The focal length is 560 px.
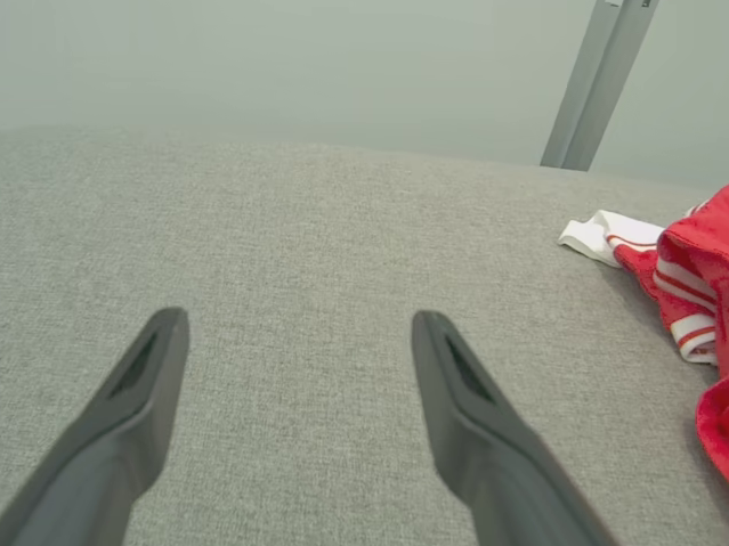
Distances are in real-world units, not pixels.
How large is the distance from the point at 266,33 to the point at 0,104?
410mm

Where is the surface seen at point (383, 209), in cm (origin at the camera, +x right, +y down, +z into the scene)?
(1.3, -4.3, 37.5)

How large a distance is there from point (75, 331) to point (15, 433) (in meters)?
0.059

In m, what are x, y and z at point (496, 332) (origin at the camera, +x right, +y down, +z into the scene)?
(0.065, 0.029, 0.285)

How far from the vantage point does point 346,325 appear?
0.891 ft

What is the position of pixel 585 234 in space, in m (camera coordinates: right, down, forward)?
(0.135, -0.024, 0.365)

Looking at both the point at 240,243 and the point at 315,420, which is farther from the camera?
the point at 240,243

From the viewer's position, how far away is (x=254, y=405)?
224 millimetres

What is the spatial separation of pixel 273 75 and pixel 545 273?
53.9 cm

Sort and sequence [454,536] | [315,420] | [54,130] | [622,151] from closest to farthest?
[454,536]
[315,420]
[54,130]
[622,151]

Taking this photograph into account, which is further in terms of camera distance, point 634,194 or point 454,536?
point 634,194

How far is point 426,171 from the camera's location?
45.1 centimetres

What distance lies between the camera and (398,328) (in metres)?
0.275

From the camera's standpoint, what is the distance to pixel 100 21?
69.6 cm

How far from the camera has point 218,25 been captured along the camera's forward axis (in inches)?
27.86

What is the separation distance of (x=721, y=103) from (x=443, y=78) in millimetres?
364

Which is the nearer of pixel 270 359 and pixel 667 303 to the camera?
pixel 270 359

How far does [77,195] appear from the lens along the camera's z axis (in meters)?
0.344

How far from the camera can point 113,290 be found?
268 millimetres

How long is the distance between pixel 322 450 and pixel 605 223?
0.826 feet

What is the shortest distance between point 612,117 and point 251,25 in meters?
0.496

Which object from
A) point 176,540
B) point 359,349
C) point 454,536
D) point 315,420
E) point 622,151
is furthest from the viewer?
point 622,151

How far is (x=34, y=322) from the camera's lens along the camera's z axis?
0.242 meters
